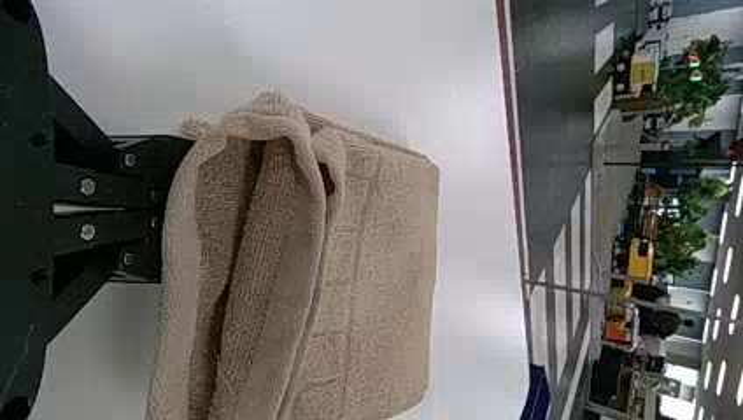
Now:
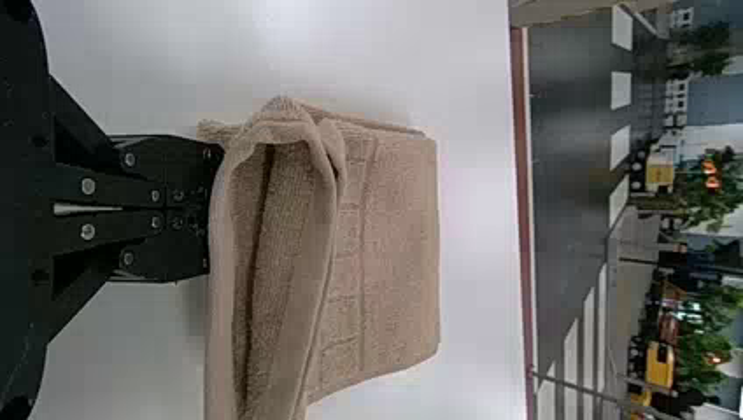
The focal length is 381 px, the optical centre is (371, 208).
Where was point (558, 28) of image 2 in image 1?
out of view
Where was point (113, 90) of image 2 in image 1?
out of view
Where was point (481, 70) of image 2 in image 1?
out of view
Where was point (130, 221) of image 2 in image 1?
on the gripper
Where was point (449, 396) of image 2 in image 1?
[451, 320]
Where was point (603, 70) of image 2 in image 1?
out of view
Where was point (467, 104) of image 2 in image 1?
out of view
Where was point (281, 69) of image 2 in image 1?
out of view
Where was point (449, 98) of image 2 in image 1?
out of view
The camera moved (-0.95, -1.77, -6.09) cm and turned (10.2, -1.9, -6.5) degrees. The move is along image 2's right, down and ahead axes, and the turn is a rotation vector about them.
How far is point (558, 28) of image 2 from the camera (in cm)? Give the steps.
Same point in image 1: out of view, so can't triangulate
Depth by eye: about 352.2 cm
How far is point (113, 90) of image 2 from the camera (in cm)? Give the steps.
Same point in image 1: out of view, so can't triangulate
Depth by eye: about 17.0 cm
